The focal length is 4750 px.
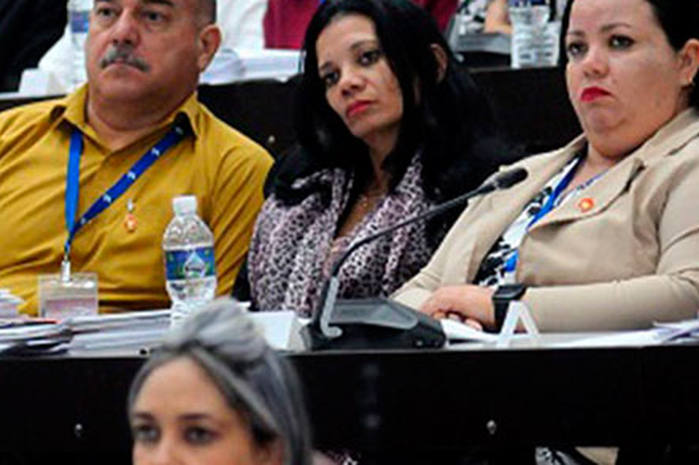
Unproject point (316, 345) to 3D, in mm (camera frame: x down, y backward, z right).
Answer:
(165, -6943, -48)

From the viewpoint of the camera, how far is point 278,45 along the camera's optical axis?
35.2 feet

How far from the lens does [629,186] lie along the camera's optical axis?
24.8 ft

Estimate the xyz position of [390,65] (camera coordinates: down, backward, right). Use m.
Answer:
(-0.29, -8.22, 0.07)

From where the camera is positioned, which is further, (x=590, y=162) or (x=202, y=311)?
(x=590, y=162)

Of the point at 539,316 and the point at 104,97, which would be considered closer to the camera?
the point at 539,316

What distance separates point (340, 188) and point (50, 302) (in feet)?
1.95

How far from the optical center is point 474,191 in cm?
745

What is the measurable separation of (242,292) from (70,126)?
70 cm

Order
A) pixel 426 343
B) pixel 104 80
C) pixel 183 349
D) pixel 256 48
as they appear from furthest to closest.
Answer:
pixel 256 48 > pixel 104 80 > pixel 426 343 > pixel 183 349

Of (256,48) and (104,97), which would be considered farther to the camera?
(256,48)

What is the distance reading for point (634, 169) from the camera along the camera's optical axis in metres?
7.57

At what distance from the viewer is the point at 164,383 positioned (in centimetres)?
559

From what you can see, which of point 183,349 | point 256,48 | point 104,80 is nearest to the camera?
point 183,349

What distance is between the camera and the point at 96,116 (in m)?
8.98

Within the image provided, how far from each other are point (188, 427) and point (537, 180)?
2.49m

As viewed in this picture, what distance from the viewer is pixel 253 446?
218 inches

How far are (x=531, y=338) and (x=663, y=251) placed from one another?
518 millimetres

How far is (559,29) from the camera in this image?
9.41 metres

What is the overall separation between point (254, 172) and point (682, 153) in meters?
1.50

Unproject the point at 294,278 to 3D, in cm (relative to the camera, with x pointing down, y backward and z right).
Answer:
(8, -817, -9)

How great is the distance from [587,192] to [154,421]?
222 cm

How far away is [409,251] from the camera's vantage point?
8194 millimetres
